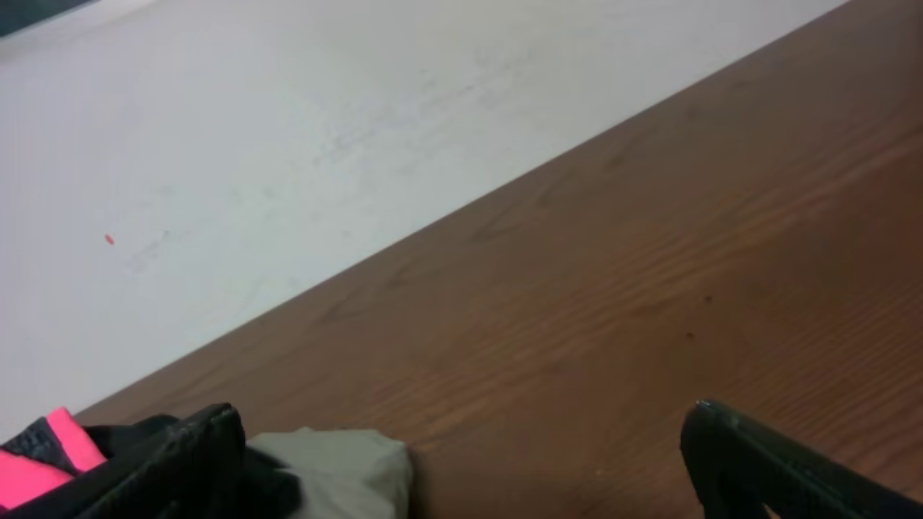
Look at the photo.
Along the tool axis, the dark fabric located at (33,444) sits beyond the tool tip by 92 mm.
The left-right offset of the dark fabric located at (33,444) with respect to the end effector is 209 mm left.
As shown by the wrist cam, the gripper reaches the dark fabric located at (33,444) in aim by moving down.
